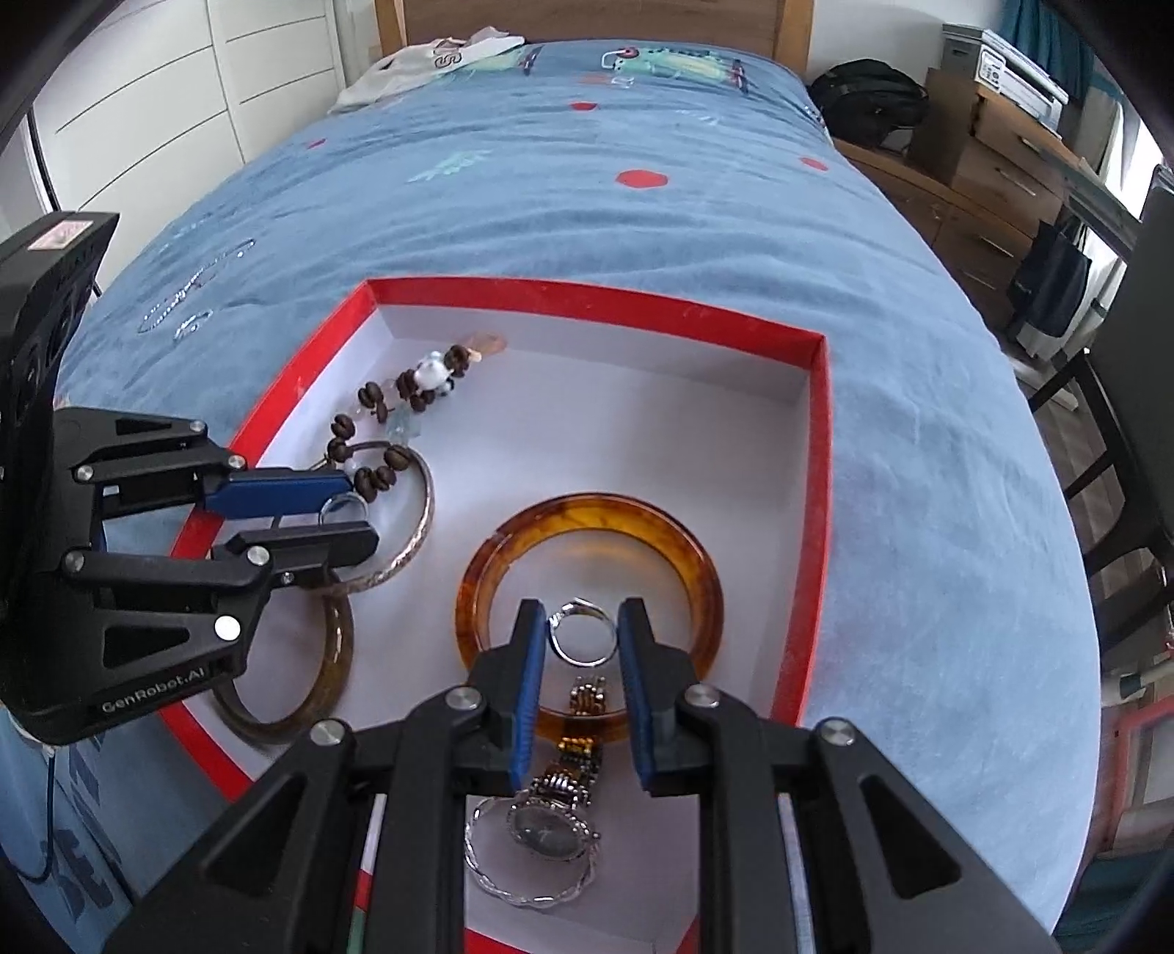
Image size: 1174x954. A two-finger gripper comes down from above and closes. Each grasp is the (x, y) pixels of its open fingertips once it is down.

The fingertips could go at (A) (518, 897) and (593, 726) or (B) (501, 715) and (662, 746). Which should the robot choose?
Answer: B

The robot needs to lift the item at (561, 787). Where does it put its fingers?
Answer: [[453, 815], [662, 808]]

